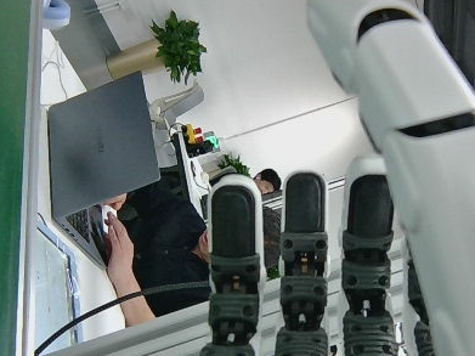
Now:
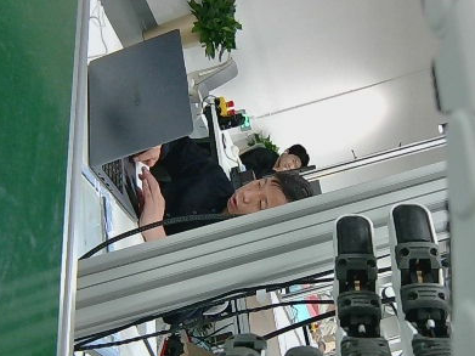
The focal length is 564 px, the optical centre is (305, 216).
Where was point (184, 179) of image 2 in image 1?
[153, 218]
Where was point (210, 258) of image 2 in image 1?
[178, 350]
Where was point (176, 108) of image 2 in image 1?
[140, 155]
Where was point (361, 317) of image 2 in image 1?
moved
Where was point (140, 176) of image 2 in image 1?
[106, 222]
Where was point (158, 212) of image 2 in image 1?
[127, 257]
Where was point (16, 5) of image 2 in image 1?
out of view
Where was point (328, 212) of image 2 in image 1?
hidden
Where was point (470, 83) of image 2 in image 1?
moved
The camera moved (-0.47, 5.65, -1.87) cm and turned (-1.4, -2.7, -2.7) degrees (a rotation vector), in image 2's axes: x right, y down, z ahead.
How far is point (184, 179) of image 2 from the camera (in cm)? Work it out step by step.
Match in image 1: (153, 218)
Lens distortion: small
With the camera's turn undone = (153, 218) rotated by (1.4, 2.7, 2.7) degrees = (182, 198)
Shift in y = 198 − 179 = 19 px
Pixels from centre = 198 − 216 = -18 px
Depth = (focal length × move down − pixels from centre × move ahead) / shift = (564 × 5.65 − (-18) × (-1.87)) / 19 = (3186.6 − 33.66) / 19 = 3152.94 / 19 = 165.9 cm
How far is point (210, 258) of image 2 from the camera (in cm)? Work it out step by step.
Match in image 1: (178, 350)
Lens distortion: small
With the camera's turn undone = (178, 350) rotated by (1.4, 2.7, 2.7) degrees = (201, 329)
Shift in y = 329 − 258 = 71 px
Pixels from centre = 329 − 216 = 113 px
Depth = (focal length × move down − pixels from centre × move ahead) / shift = (564 × 5.65 − 113 × (-1.87)) / 71 = (3186.6 − (-211.31)) / 71 = 3397.91 / 71 = 47.9 cm
